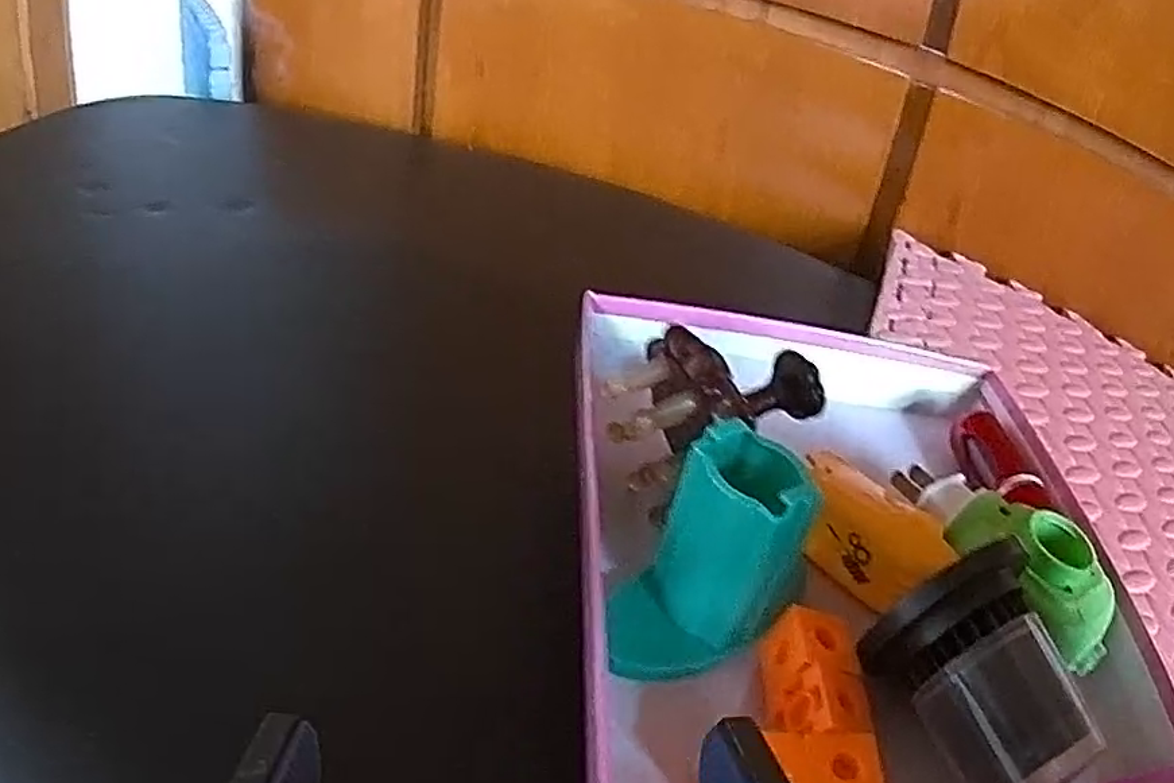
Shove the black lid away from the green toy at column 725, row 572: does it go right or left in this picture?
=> right
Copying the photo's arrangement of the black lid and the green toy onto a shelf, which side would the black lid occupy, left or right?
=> right
